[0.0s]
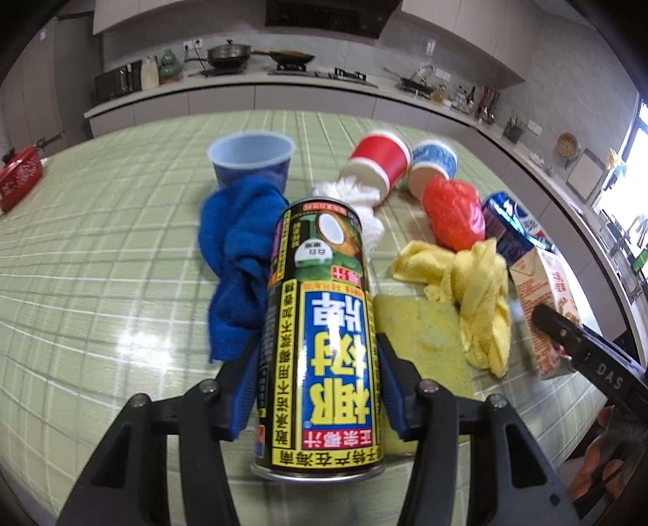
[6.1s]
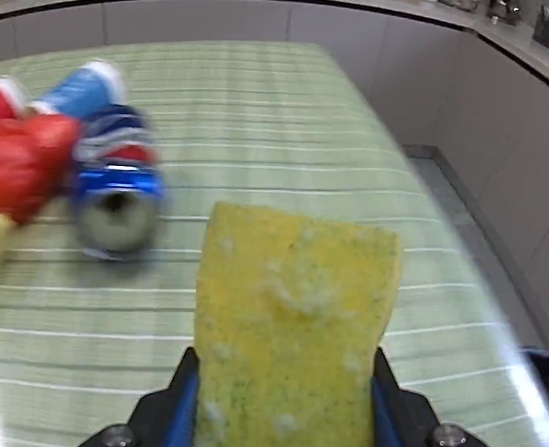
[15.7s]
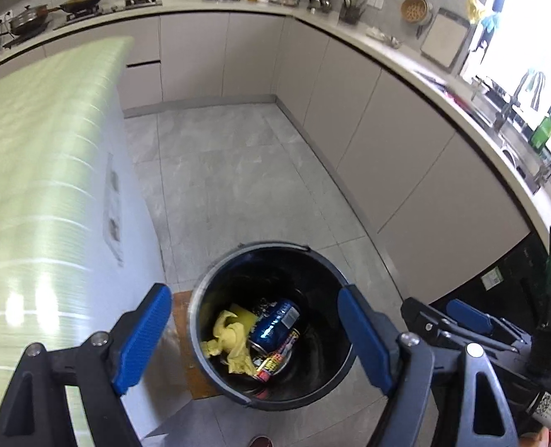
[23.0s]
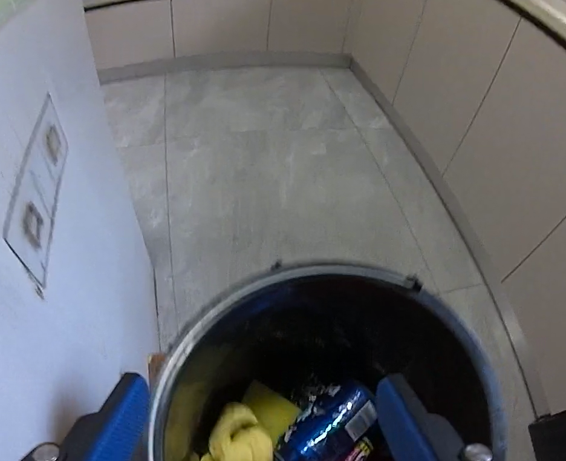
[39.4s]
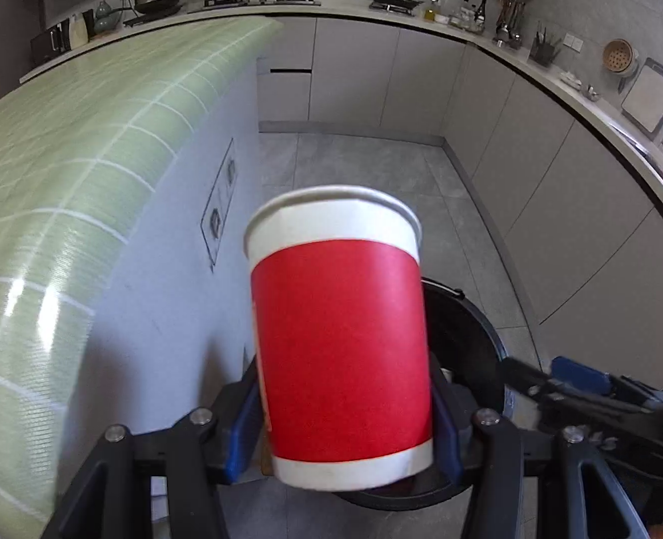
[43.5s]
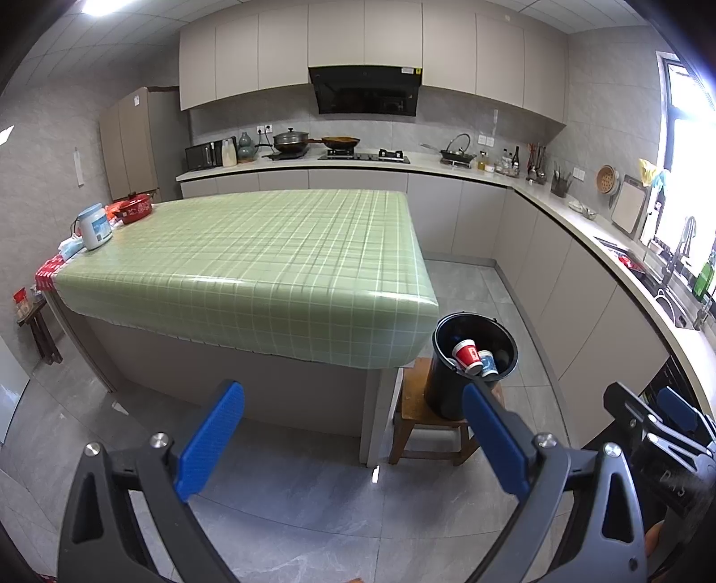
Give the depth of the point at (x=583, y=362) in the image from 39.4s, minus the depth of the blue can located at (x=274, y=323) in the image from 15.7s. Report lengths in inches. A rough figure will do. 12
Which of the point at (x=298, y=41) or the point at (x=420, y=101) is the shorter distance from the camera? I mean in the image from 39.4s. point at (x=298, y=41)
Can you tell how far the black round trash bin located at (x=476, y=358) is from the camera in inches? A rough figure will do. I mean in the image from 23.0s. 9
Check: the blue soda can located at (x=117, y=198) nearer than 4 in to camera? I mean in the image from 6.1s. No
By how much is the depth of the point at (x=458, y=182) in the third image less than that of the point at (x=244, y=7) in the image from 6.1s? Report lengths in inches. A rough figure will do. 30
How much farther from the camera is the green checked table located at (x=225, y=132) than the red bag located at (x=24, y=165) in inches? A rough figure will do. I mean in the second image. 5
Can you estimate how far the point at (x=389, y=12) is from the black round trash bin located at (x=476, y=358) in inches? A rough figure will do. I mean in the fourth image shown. 60
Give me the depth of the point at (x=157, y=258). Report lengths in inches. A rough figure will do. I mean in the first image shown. 7
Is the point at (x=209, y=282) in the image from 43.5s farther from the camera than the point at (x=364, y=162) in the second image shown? Yes
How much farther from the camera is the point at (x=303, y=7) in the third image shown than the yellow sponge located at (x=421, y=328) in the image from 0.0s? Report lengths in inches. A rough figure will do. 55
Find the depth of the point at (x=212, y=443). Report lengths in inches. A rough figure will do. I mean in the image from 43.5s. 3
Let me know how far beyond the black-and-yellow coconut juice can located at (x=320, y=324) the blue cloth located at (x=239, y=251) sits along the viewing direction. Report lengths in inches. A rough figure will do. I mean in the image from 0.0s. 2
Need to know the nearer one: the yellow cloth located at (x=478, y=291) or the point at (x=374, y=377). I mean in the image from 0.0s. point at (x=374, y=377)
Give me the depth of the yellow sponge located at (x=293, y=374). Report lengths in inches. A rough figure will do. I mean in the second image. 4
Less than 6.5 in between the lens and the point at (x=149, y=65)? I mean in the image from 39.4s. No
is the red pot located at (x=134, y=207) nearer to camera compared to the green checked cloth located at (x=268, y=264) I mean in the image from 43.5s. No
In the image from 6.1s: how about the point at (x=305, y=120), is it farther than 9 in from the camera Yes
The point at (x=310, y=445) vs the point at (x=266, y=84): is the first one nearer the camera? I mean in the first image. Yes
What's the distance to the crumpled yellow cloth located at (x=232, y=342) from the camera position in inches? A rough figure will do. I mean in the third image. 16
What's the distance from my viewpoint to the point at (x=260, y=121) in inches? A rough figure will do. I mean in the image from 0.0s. 16
